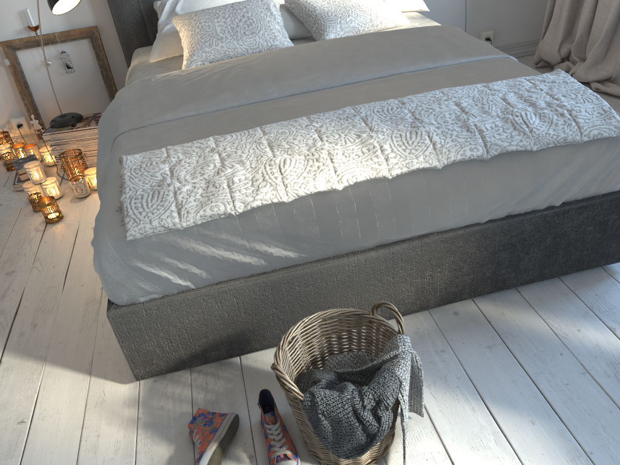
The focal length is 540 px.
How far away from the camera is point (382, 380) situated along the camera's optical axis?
3.82 ft

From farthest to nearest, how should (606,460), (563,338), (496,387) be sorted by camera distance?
(563,338) > (496,387) > (606,460)

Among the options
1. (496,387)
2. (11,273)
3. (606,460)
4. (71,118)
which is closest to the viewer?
(606,460)

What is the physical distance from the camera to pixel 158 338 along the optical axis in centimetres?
154

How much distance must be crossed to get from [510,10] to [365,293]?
2.78m

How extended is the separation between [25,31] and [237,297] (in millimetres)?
2397

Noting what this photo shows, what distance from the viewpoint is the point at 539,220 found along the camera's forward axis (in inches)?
63.7

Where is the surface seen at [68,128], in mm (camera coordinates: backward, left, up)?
(-2891, 1303, 616)

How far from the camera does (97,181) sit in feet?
6.68

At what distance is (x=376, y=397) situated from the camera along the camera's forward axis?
114 centimetres

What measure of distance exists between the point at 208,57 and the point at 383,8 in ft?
2.90

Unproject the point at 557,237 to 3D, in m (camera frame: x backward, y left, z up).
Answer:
(-1.67, -0.77, 0.02)

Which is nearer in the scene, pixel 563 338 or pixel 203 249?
pixel 203 249

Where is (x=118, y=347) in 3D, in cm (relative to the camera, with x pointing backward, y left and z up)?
(-179, 64, -35)

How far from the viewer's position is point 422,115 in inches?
61.6

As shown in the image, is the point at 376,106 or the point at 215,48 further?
the point at 215,48

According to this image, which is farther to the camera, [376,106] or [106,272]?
[376,106]

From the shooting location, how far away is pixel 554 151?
4.97 feet

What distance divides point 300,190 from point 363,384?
523mm

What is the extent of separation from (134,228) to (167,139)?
0.55m

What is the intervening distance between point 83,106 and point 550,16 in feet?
9.48

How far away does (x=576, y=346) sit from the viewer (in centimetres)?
158

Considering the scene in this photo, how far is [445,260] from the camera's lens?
5.31ft
